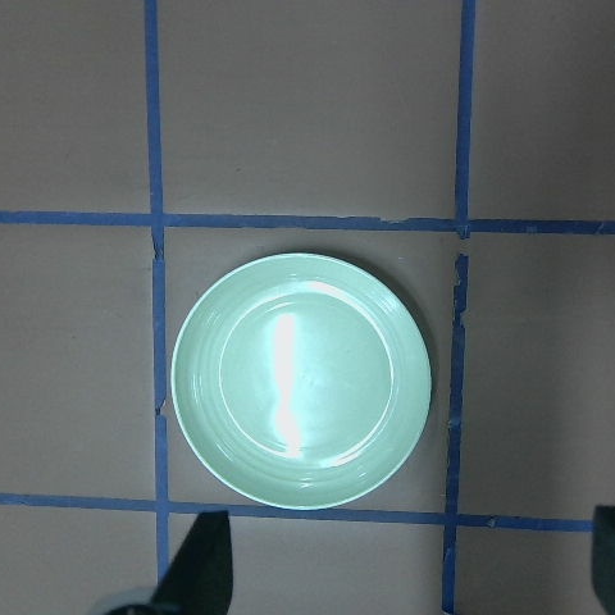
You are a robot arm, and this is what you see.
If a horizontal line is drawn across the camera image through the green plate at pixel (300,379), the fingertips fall below it.
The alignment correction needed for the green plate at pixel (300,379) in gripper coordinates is 2.4 inches to the left and 1.3 inches down.
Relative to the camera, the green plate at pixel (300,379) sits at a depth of 19.0 inches.
